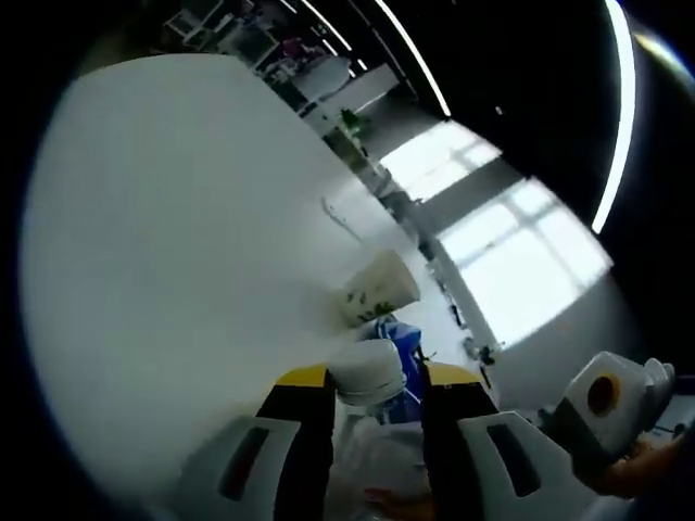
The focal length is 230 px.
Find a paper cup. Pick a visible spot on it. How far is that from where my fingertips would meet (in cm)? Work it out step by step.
Where the fingertips would meet: at (366, 356), depth ≈ 12.4 cm
Paper cup: at (384, 287), depth ≈ 23.1 cm
Ahead = object depth - fingertip depth = 23.1 - 12.4 = 10.7 cm
Right of the fingertips ≈ 1.7 cm
Down from the fingertips ≈ -3.1 cm
Total distance = √(ahead² + right² + down²) = √(10.7² + 1.7² + (-3.1)²) = 11.3 cm
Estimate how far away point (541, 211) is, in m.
2.30
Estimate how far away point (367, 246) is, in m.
0.50
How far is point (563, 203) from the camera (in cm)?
213.8
